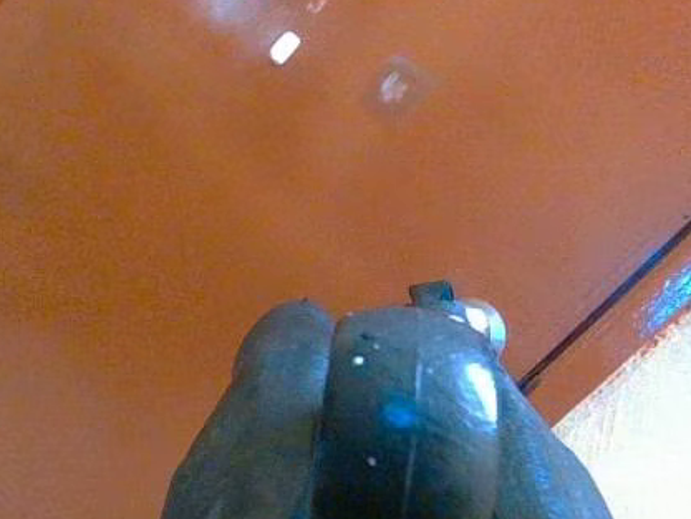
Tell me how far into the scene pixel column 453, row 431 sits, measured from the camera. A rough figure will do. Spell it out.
Six centimetres

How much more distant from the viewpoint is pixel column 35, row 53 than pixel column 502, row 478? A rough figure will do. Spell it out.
Seventy-six centimetres

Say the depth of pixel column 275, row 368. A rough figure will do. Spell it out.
Seven centimetres

